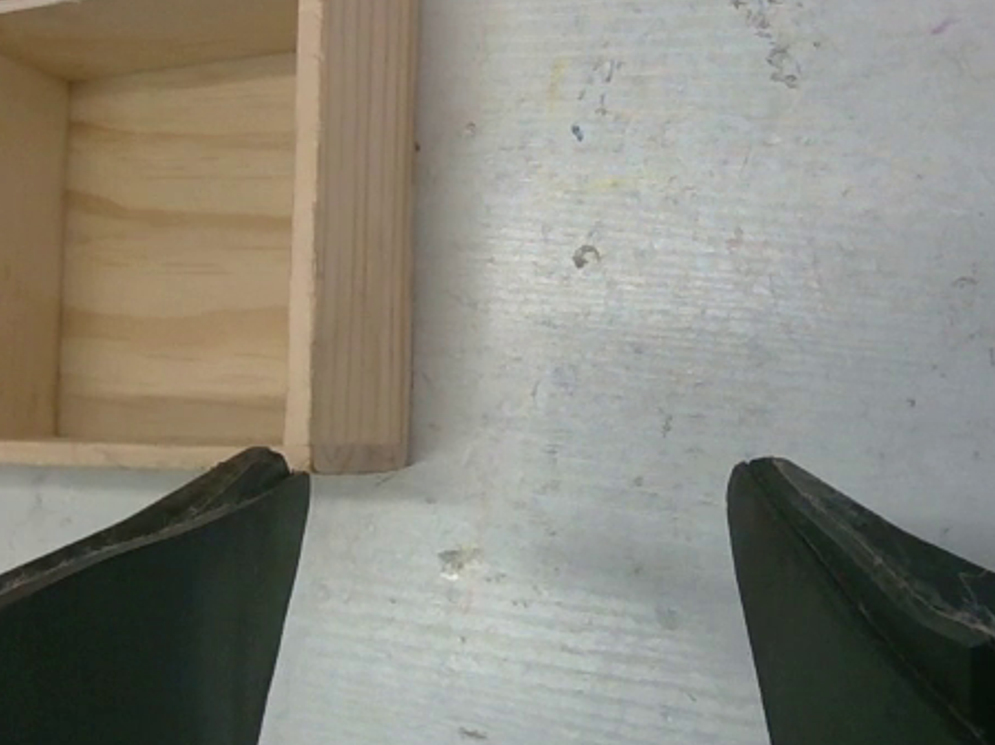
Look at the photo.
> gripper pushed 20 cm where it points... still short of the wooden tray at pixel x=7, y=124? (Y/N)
N
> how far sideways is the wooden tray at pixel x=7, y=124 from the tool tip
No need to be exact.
left 14 cm
